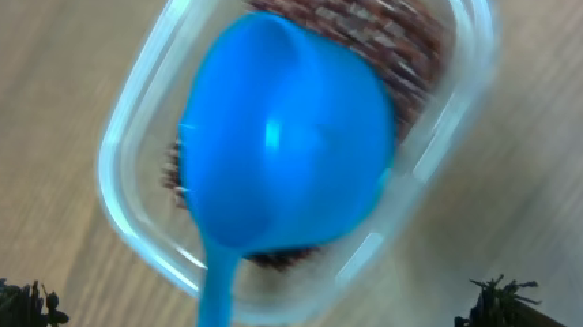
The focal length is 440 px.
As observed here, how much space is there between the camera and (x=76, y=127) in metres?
0.264

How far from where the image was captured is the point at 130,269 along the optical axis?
261 millimetres

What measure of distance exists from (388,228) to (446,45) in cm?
7.2

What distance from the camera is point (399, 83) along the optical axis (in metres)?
0.182

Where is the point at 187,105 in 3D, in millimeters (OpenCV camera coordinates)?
(-48, -26, 197)

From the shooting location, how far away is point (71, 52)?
0.263 m

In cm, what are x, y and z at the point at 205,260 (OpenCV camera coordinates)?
(-3.6, 4.0, 18.2)

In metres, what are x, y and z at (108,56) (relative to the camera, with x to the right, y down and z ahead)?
(-0.111, -0.065, 0.258)

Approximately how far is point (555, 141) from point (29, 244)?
1.003 feet

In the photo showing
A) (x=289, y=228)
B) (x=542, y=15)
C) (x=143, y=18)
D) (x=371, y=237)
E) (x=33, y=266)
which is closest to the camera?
(x=289, y=228)

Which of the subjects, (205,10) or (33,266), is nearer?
(205,10)

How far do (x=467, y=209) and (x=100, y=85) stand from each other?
21.8 cm

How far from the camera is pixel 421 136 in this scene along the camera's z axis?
0.534ft

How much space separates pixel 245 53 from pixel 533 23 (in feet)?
0.459

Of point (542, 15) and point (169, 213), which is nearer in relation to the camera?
point (169, 213)

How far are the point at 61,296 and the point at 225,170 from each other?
166mm

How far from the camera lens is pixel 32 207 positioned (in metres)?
0.273

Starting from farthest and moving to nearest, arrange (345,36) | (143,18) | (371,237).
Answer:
(143,18) → (345,36) → (371,237)

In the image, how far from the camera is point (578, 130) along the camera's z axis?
0.706 ft

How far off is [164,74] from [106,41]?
4.04 inches

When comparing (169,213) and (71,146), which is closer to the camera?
(169,213)

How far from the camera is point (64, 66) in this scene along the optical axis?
0.866 ft

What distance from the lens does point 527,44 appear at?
217 millimetres
